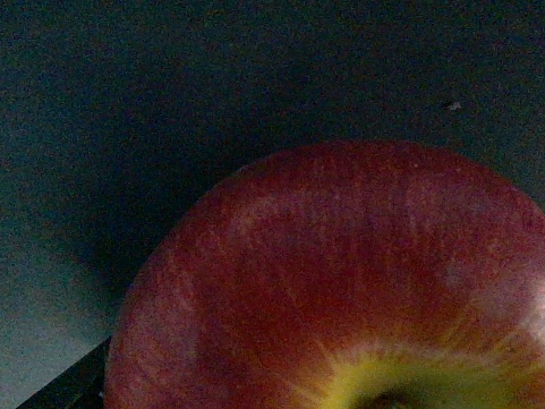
Question: In its own camera frame, must the tool tip rise or drop to point straight at the apple near (363, 327)?
Answer: up

